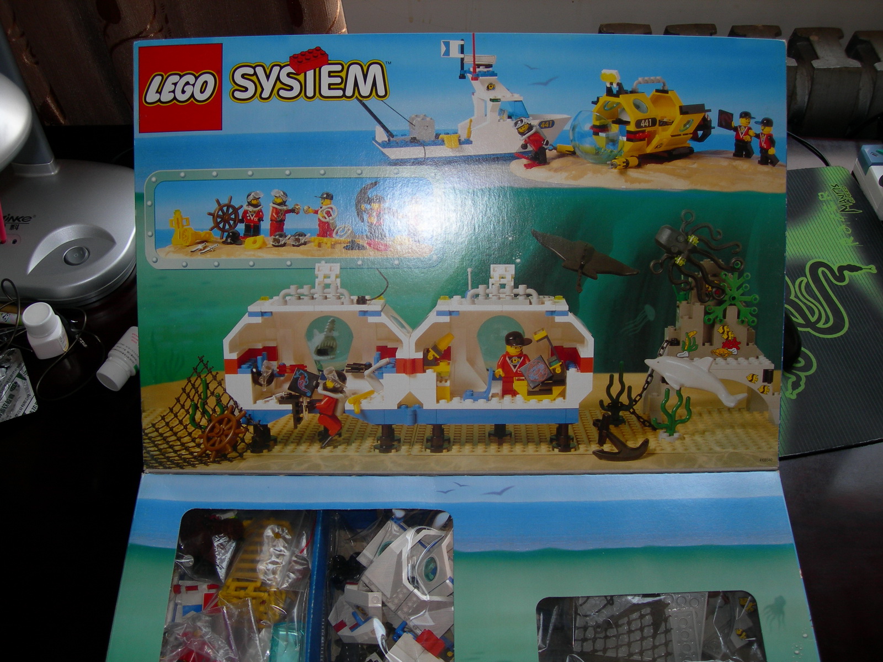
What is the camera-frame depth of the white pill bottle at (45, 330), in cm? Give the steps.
Opposite edges: (35, 302), (54, 357)
Physical span across the line of sight ≈ 4.6 cm
Span in pixels = √((54 - 35)² + (357 - 302)²) = 58 px
Focal length ≈ 970 px
Depth = focal length × physical span / span in pixels = 970 × 4.6 / 58 = 76.9 cm
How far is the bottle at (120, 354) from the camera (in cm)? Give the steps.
Opposite edges: (138, 328), (97, 378)
Physical span across the line of sight ≈ 5.1 cm
Span in pixels = √((138 - 97)² + (378 - 328)²) = 65 px
Depth = focal length × physical span / span in pixels = 970 × 5.1 / 65 = 76.1 cm
